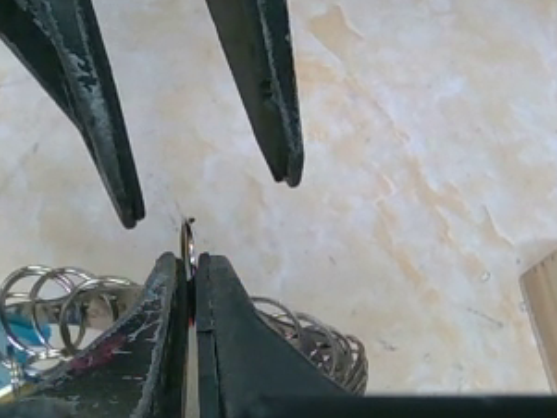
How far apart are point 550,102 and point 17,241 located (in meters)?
0.317

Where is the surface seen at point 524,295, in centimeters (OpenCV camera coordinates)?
(12.3, 4.3, 37.8)

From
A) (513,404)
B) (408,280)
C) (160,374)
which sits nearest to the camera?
(513,404)

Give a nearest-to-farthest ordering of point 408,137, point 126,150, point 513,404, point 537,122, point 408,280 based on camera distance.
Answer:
1. point 513,404
2. point 126,150
3. point 408,280
4. point 408,137
5. point 537,122

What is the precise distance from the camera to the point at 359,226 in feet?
1.227

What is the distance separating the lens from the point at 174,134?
1.221 feet

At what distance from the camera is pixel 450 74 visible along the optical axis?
1.434 ft

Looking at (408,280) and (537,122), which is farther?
(537,122)

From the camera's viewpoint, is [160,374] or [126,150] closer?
[160,374]

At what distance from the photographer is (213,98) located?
38.8 cm

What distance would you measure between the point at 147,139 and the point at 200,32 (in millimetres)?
80

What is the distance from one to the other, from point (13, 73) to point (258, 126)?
256mm

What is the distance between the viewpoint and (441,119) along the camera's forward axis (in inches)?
16.51

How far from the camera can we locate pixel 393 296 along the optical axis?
360mm

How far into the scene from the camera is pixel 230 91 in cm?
39.3

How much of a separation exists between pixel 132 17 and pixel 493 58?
0.220 meters

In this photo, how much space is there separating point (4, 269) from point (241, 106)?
150mm

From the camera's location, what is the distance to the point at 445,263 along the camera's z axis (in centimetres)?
37.7

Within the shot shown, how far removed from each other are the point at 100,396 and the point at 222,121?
0.313 m

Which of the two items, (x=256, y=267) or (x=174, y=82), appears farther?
(x=174, y=82)

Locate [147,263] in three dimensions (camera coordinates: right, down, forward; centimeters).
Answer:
(-6.2, 2.5, 33.7)

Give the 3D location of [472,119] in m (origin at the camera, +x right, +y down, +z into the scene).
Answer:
(0.111, -0.052, 0.425)

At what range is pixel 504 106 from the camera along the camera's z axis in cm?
43.6
